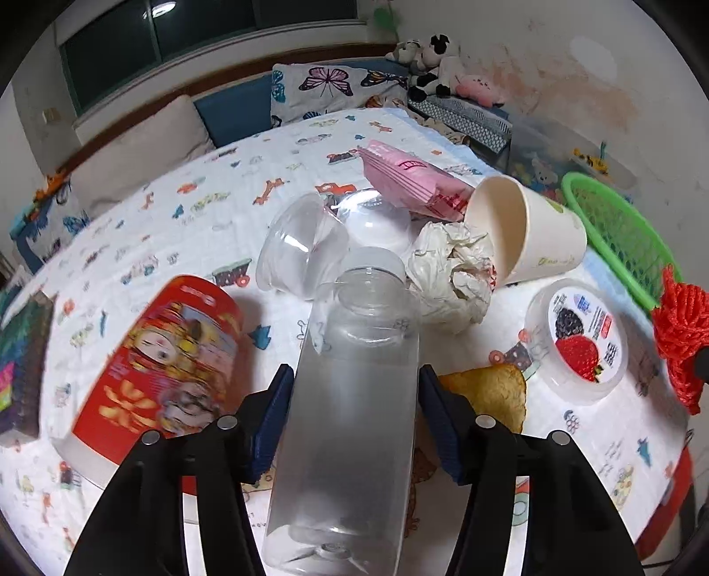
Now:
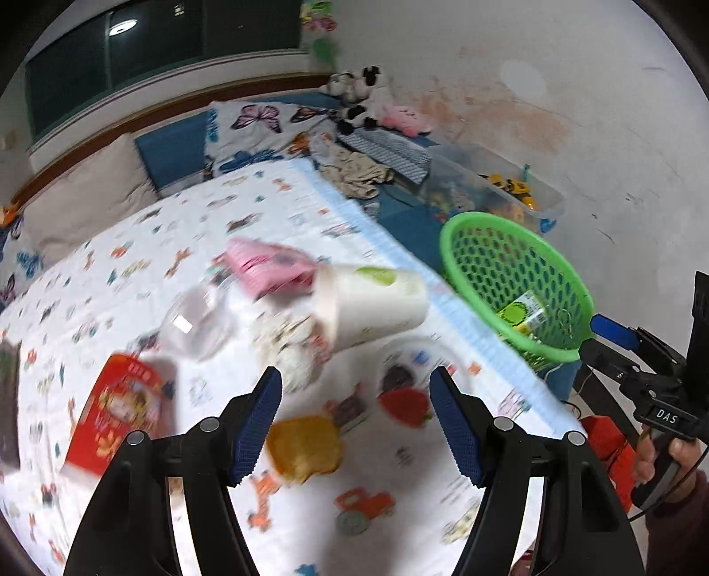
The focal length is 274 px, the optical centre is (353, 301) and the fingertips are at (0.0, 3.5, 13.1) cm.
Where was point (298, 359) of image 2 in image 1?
[478, 286]
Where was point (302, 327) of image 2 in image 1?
[483, 245]
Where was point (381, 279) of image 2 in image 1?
[552, 205]
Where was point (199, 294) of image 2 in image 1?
[318, 206]
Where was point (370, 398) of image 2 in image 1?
[538, 348]
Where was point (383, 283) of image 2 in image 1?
[556, 209]
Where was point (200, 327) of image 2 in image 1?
[314, 254]
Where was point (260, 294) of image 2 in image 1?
[430, 198]
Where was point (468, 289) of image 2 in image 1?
[600, 241]
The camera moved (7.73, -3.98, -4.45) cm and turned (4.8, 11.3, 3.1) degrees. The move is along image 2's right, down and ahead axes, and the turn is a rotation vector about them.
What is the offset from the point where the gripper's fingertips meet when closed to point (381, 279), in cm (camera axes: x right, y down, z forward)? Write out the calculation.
Same point in image 1: (552, 205)
Lens distortion: too large to triangulate
Depth by eye ≈ 20.8 cm
Right of the camera = (x - centre x) * depth / focal length = (381 - 353) * 20.8 / 274 = 2.1 cm
Down from the camera = (y - centre y) * depth / focal length = (279 - 301) * 20.8 / 274 = -1.7 cm
Offset = (right, down, depth) - fingertips = (2.1, -1.7, 20.8) - (0.0, 3.5, 13.1) = (2.1, -5.2, 7.7) cm
Is that point where the fingertips would close? no
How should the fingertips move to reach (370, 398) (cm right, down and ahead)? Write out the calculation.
Same point in image 1: (538, 348)
Lens distortion: too large to triangulate
Depth by eye ≈ 21.1 cm
Right of the camera ≈ 1.4 cm
Down from the camera ≈ 7.8 cm
Offset = (right, down, depth) - fingertips = (1.4, 7.8, 21.1) - (0.0, 3.5, 13.1) = (1.4, 4.3, 8.0) cm
Is that point where the fingertips would close? no
